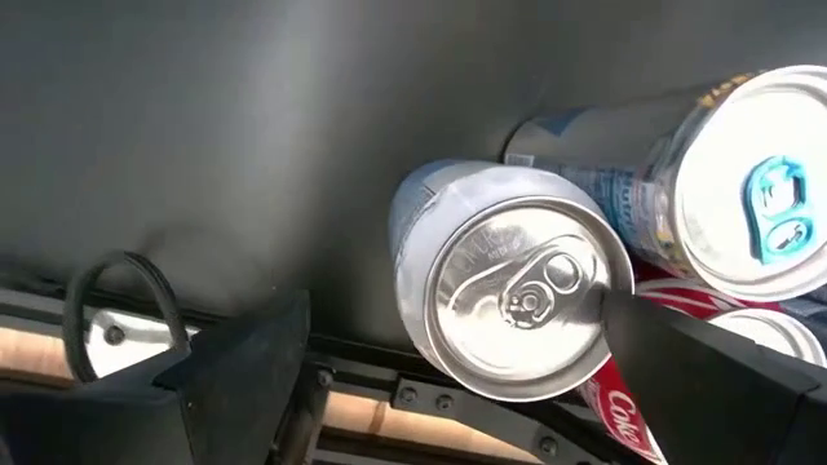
How far do I shift left or right to line up with the silver-topped can @ (511, 304) in inches? 0.5 inches to the right.
how much do we translate the arm in the plane normal to the approach direction to target the white can @ (763, 206)
[inches] 2.6 inches to the right, 1.2 inches up.
Camera distance of the silver-topped can @ (511, 304) in inches? 4.1 inches.
